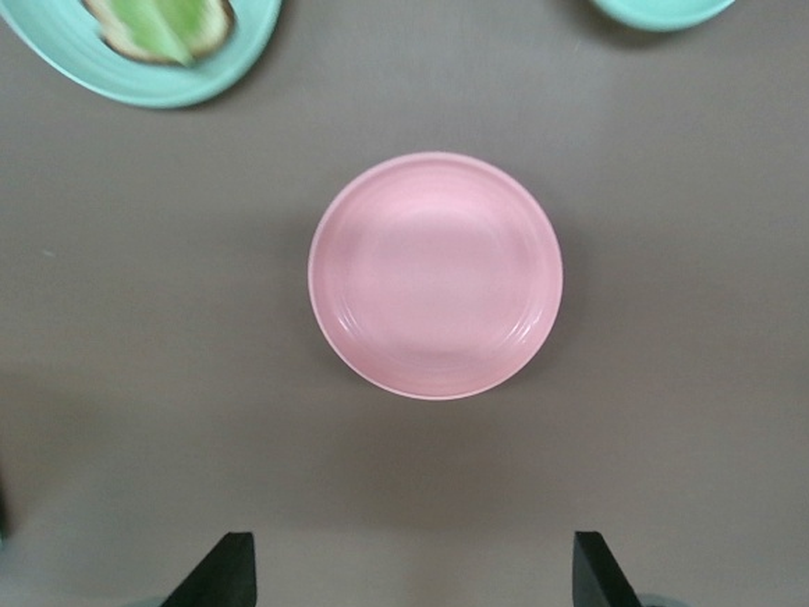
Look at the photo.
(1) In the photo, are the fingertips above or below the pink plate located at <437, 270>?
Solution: In the photo, the fingertips are below the pink plate located at <437, 270>.
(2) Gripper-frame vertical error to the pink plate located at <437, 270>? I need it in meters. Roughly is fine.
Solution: Shift 0.09 m up.
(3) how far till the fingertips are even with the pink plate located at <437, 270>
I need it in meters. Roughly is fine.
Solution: Approx. 0.29 m.
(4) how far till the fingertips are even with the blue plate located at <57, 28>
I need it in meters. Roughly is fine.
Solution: Approx. 0.23 m.
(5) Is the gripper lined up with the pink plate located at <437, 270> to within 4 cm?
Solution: nope
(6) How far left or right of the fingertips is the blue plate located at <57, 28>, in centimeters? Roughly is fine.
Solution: About 26 cm left.
